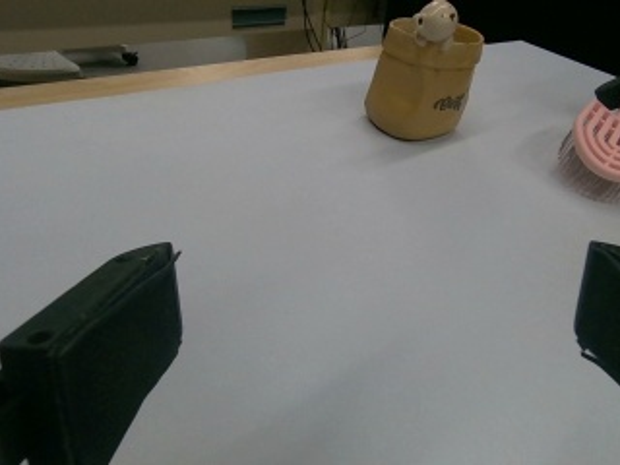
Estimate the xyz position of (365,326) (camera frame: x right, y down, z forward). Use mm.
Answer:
(26, 44, 194)

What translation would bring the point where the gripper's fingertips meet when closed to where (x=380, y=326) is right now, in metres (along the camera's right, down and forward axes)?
(0.017, 0.036, 0.082)

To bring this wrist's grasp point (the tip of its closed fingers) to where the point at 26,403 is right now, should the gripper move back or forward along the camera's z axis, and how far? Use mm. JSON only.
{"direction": "back", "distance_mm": 57}

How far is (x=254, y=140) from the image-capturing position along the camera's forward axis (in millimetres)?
319

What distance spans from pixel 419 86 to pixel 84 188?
237 mm

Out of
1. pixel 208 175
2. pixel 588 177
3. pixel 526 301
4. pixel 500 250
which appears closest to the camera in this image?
pixel 526 301

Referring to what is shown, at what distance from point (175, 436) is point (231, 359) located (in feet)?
0.12

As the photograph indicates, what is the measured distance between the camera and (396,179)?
295 millimetres

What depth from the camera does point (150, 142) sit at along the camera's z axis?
30.4cm

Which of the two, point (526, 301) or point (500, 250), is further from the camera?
point (500, 250)

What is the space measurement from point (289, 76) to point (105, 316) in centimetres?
40.4

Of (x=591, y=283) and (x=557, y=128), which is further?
(x=557, y=128)

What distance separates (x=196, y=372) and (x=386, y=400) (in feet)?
0.25

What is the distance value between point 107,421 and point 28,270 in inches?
6.80

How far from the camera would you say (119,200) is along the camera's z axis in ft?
0.82

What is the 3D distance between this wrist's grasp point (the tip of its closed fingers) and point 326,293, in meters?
0.10

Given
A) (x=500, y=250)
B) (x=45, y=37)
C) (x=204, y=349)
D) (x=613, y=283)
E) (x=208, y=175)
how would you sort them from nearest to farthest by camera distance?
(x=613, y=283) → (x=204, y=349) → (x=500, y=250) → (x=208, y=175) → (x=45, y=37)

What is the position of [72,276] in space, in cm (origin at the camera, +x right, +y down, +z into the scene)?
(-11.1, 2.1, 20.4)

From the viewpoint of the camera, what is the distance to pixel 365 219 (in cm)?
25.6

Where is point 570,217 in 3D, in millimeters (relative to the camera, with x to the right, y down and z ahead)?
(179, -10, 277)

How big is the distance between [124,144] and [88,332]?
26.9cm

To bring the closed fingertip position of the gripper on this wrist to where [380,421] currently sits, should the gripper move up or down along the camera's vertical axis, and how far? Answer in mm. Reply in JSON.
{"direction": "down", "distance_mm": 65}

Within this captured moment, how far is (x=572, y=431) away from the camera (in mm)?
161

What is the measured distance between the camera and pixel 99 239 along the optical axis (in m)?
0.22

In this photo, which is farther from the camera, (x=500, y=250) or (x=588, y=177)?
(x=588, y=177)

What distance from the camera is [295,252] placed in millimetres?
228

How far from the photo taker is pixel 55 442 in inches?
2.25
